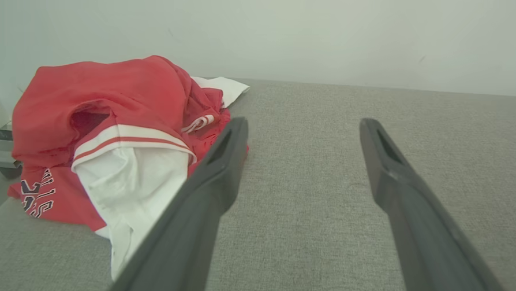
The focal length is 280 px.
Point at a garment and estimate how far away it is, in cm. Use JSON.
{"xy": [120, 124], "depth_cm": 22.2}
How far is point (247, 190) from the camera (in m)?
0.277
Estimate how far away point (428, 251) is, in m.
0.061
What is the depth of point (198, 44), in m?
0.643
